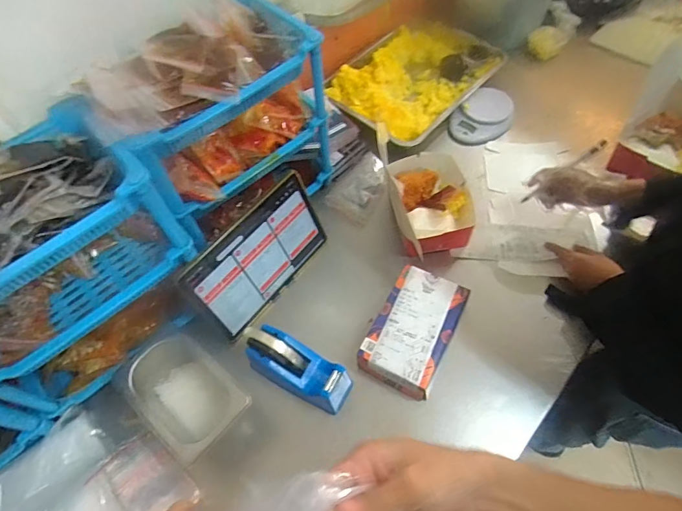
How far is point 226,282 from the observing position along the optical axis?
653mm

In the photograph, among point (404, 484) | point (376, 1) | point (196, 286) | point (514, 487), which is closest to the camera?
point (404, 484)

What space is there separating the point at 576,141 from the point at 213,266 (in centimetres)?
74.5

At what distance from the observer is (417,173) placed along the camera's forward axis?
0.792 meters

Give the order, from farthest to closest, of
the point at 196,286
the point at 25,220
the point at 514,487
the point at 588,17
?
the point at 588,17 > the point at 196,286 > the point at 25,220 > the point at 514,487

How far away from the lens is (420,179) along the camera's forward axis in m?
0.797

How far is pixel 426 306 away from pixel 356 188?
30.8 centimetres

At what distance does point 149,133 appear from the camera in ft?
1.624

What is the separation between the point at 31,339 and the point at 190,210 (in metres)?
0.264

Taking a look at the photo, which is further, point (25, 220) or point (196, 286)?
point (196, 286)

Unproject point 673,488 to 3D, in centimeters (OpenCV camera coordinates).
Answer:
(102.4, 71.8, 130.4)

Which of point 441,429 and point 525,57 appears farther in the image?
point 525,57

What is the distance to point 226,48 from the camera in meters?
0.582

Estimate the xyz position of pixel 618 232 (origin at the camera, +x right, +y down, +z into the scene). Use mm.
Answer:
(497, -41, 760)

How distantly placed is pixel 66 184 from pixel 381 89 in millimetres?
682

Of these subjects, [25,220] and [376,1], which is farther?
[376,1]

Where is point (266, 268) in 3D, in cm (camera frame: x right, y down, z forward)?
(-12.4, 2.1, 70.3)

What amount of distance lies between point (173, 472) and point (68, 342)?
22.8cm

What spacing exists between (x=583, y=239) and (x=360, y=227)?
1.329 ft

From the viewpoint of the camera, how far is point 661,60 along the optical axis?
0.797 meters

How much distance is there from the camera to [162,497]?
570mm

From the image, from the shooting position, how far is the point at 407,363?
2.010 ft

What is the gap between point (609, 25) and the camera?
1021mm
